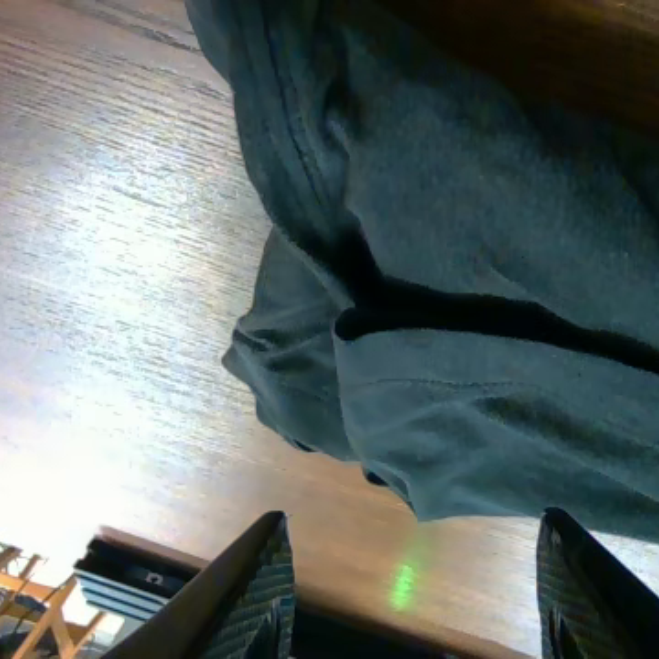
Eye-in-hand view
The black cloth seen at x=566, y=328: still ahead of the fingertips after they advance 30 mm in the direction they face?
Yes

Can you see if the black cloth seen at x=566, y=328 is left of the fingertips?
No

